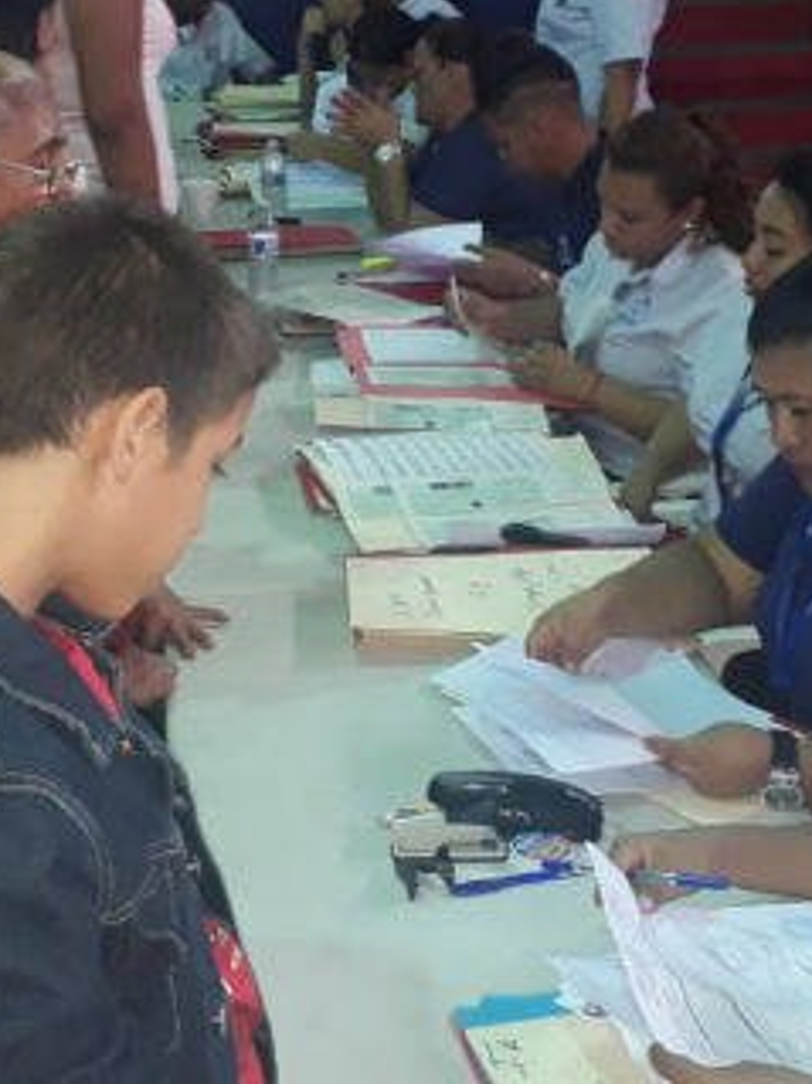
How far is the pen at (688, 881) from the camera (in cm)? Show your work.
Edge pixels: (634, 879), (729, 882)
Physical size across the line of sight ≈ 8.7 cm
Size in pixels = sqrt((729 - 634)^2 + (882 - 879)^2) = 95 px
Focal length ≈ 1810 px
Depth = focal length * physical size / size in pixels = 1810 * 8.7 / 95 = 165.8 cm
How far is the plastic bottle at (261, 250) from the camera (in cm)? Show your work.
Edge pixels: (263, 200), (263, 299)
Physical size across the line of sight ≈ 19.7 cm
Size in pixels = 299 - 200 = 99 px
Depth = focal length * physical size / size in pixels = 1810 * 19.7 / 99 = 360.2 cm
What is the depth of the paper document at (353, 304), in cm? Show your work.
Edge pixels: (271, 298), (439, 313)
Physical size across the line of sight ≈ 32.1 cm
Size in pixels = sqrt((439 - 271)^2 + (313 - 298)^2) = 169 px
Depth = focal length * physical size / size in pixels = 1810 * 32.1 / 169 = 343.8 cm
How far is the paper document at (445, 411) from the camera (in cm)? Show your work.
Edge pixels: (311, 413), (548, 414)
Physical size across the line of sight ≈ 37.4 cm
Size in pixels = sqrt((548 - 311)^2 + (414 - 413)^2) = 237 px
Depth = focal length * physical size / size in pixels = 1810 * 37.4 / 237 = 285.6 cm
